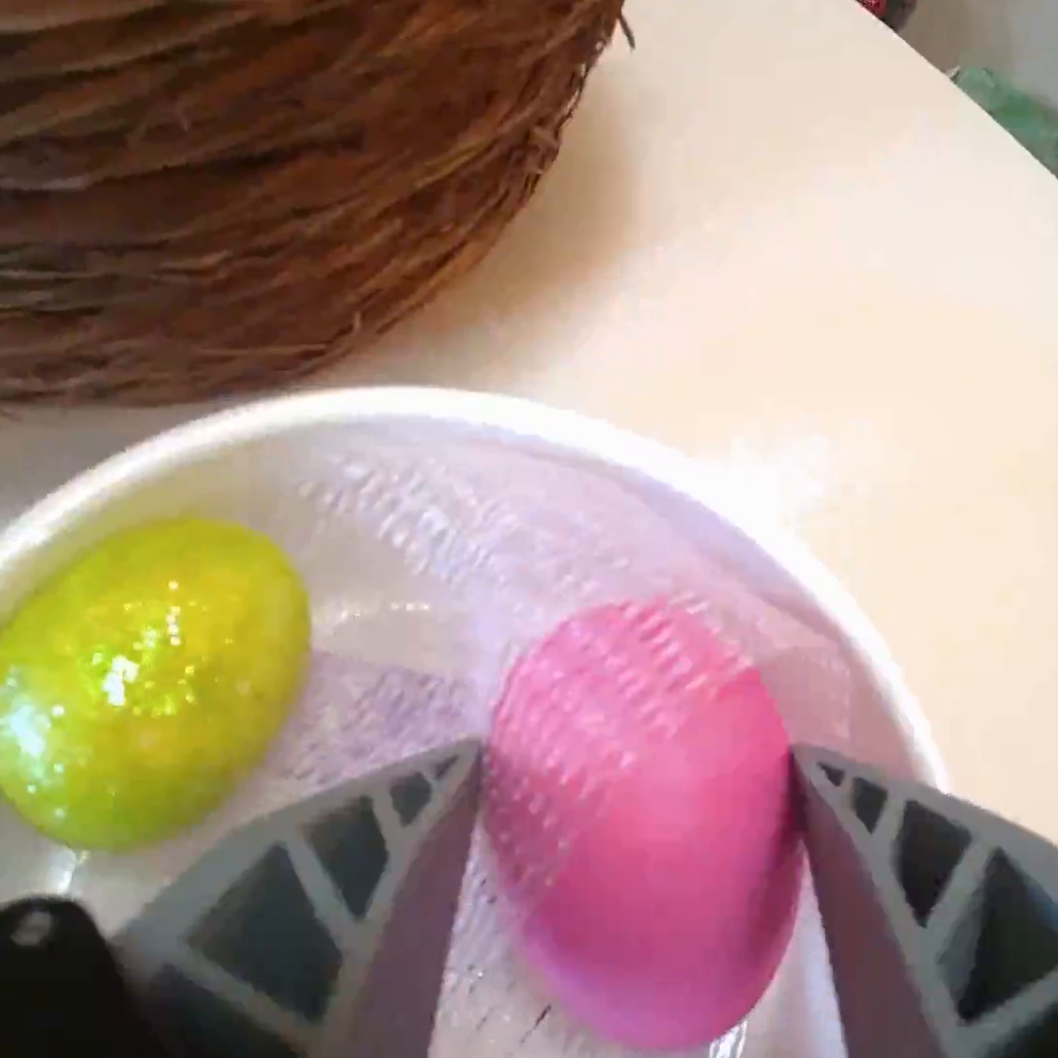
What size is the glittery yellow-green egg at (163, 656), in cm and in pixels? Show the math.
Physical span ≈ 4.4 cm
Edges: (18, 810), (271, 542)
Span in the image = √((271 - 18)² + (810 - 542)²) = 369 px
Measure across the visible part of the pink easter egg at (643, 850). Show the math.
Physical span ≈ 5.8 cm
Edges: (615, 605), (667, 1048)
Span in the image = √((667 - 615)² + (1048 - 605)²) = 446 px
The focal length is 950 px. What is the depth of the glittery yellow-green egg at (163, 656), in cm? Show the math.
Depth = focal length × physical span / span in the image = 950 × 4.4 / 369 = 11.3 cm
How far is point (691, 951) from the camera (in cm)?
11.1
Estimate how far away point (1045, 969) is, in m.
0.081
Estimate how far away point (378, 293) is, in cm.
18.6
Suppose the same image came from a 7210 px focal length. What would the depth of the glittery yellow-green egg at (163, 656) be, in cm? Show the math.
Depth = focal length × physical span / span in the image = 7210 × 4.4 / 369 = 86.0 cm
